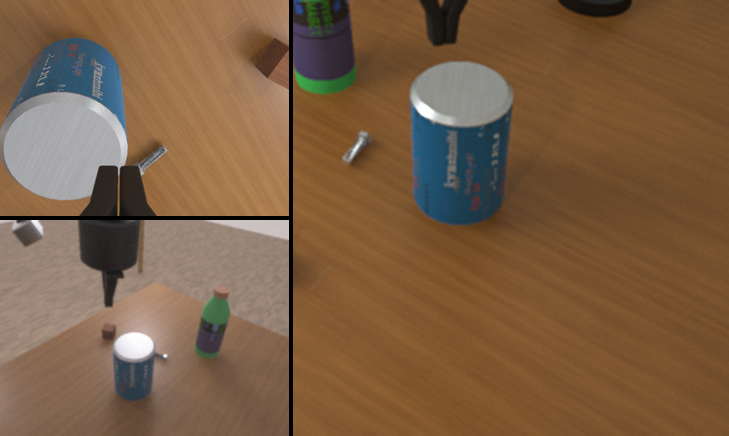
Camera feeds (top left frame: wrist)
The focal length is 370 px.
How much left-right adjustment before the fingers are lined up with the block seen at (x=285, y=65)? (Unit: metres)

Right: 0.12 m

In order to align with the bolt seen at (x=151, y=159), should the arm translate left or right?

Right

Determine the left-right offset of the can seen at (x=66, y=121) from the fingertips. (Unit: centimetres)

Left: 3 cm

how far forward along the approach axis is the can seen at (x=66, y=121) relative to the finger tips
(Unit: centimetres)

7 cm

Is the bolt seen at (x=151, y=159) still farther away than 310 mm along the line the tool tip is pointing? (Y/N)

N

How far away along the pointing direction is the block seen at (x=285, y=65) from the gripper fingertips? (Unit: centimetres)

16 cm

